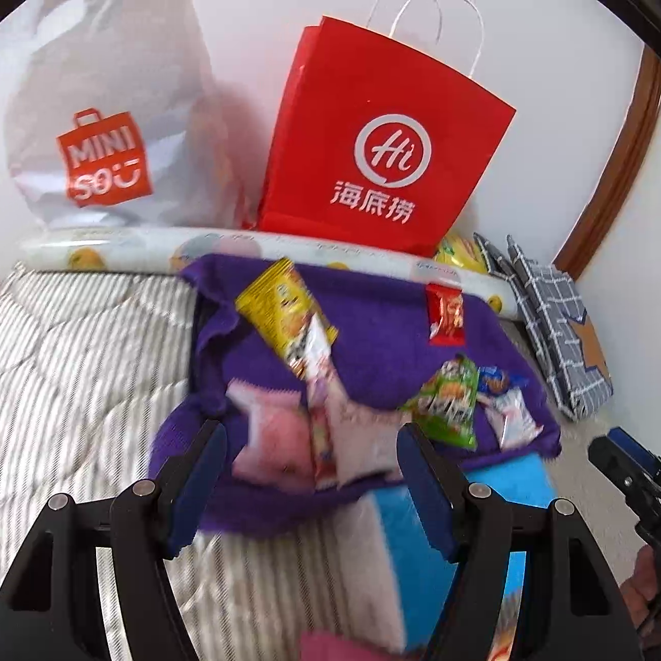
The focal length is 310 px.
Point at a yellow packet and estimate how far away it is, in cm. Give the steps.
Pixel: (278, 304)
Opposite edges: (265, 341), (312, 297)
Size in the image = √((312 − 265)² + (341 − 297)²) = 64 px
Physical size ≈ 5.0 cm
Distance from the camera = focal length × physical size / size in the image = 310 × 5.0 / 64 = 24.2 cm
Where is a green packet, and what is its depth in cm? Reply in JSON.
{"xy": [442, 407], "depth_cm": 22.1}
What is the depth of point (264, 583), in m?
0.137
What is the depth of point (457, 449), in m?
0.228
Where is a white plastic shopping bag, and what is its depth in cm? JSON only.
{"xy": [115, 129], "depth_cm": 17.2}
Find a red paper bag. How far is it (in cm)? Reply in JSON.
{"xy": [383, 143], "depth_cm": 26.2}
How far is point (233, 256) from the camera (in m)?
0.263
